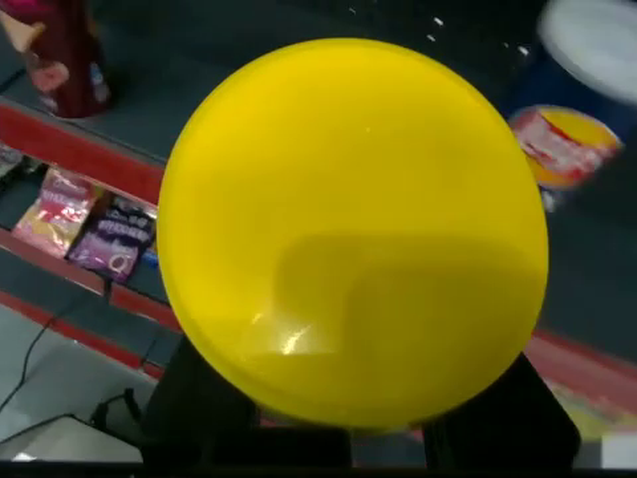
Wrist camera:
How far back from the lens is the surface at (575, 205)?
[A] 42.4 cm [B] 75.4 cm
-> A
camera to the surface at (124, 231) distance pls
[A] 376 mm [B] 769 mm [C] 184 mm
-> B
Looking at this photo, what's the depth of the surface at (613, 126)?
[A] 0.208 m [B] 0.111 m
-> A
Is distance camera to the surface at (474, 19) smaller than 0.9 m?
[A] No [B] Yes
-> B
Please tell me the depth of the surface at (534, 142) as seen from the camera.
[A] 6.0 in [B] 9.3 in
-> B
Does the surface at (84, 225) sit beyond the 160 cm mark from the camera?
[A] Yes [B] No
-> B
